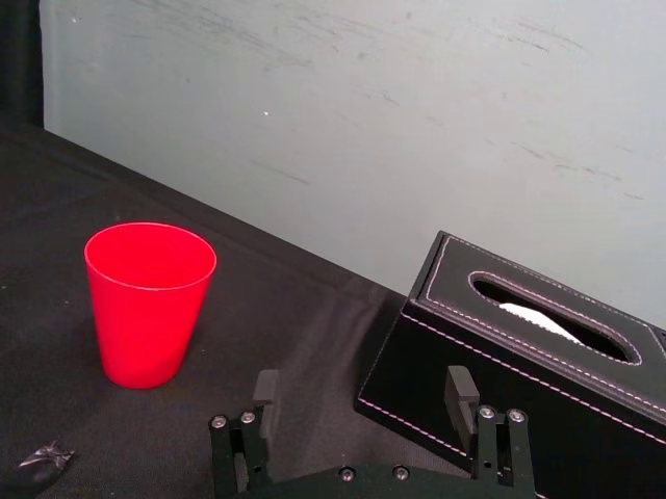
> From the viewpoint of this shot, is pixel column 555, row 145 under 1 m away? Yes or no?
yes
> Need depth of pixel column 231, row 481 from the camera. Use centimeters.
13 cm
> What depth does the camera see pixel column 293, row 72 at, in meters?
0.65 m
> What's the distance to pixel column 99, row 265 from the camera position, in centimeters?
22 cm
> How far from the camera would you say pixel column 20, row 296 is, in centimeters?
27 cm
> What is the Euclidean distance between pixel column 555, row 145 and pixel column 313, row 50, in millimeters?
385 mm
